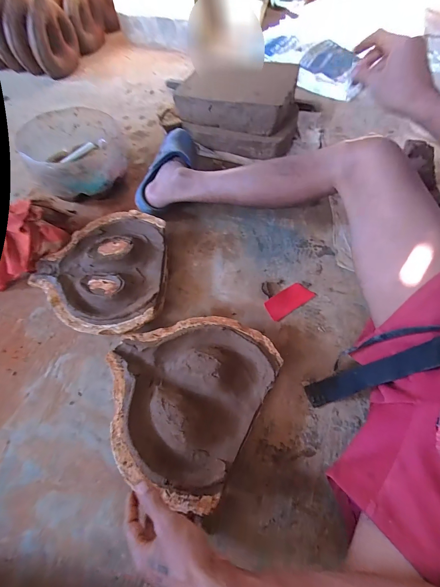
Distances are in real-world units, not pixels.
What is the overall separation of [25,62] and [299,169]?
1.16 metres

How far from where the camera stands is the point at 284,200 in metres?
0.56

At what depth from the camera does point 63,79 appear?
103.9cm

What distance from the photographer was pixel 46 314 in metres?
0.55

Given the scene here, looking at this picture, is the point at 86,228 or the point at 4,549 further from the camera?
the point at 86,228

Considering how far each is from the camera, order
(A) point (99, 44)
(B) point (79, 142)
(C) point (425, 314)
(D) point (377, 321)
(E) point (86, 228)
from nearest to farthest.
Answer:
(C) point (425, 314) < (D) point (377, 321) < (E) point (86, 228) < (B) point (79, 142) < (A) point (99, 44)

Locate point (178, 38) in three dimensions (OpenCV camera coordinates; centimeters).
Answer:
(-17.4, -106.1, 114.1)

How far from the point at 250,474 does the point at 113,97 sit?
120.7 centimetres

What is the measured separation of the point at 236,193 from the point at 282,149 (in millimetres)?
315

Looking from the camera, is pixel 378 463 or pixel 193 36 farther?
pixel 193 36

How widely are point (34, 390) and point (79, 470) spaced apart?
0.16 m

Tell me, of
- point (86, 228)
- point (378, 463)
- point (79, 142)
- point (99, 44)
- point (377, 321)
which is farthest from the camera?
point (99, 44)

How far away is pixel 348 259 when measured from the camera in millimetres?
616

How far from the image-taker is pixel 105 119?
0.72m

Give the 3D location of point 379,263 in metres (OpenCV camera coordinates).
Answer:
(0.262, -0.049, 0.451)

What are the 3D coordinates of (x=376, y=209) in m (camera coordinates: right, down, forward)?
(0.269, -0.145, 0.471)

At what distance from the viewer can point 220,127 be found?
2.531 feet

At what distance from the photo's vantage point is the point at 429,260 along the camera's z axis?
0.41 meters

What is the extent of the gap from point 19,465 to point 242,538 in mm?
346

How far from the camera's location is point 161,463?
0.38 metres

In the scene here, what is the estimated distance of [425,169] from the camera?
24.29 inches

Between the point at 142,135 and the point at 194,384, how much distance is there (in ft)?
2.65

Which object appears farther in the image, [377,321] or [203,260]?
[203,260]
